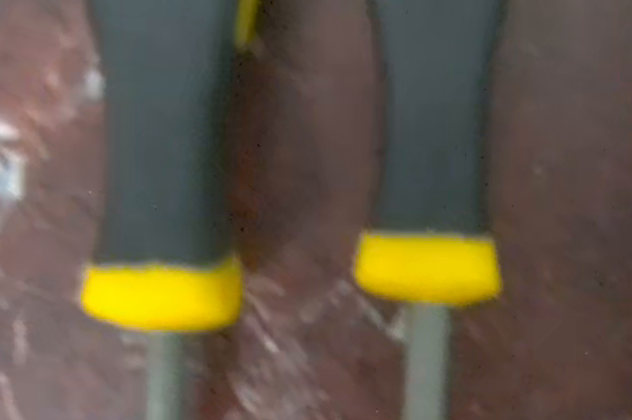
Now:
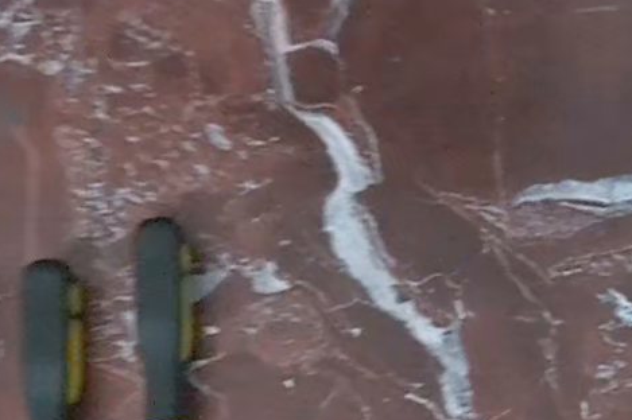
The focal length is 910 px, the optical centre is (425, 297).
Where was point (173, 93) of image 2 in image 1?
out of view
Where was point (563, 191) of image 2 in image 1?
out of view
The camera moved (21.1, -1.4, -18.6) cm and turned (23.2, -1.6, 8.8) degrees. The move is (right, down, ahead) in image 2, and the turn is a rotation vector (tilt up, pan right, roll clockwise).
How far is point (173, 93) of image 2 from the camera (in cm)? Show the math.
Match in image 1: out of view, so can't triangulate
Estimated depth ≈ 29.1 cm
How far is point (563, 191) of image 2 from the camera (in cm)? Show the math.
Match in image 1: out of view, so can't triangulate
Estimated depth ≈ 27.6 cm
